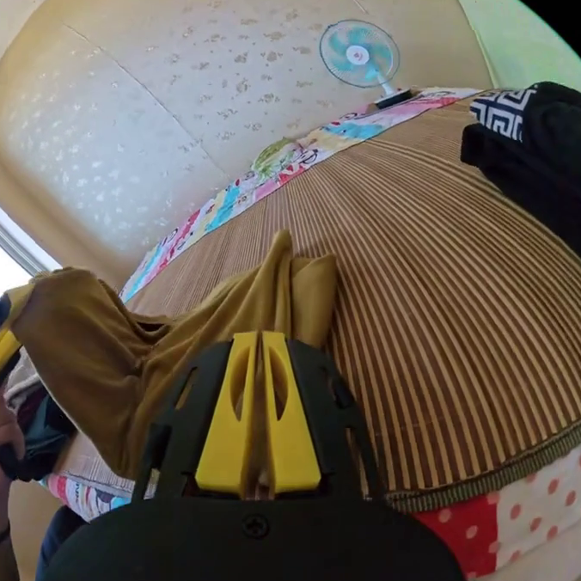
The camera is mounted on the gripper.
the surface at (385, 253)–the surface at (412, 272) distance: 45mm
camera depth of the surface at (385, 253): 253mm
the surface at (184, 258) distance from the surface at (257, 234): 402mm
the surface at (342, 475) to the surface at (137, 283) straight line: 1355mm
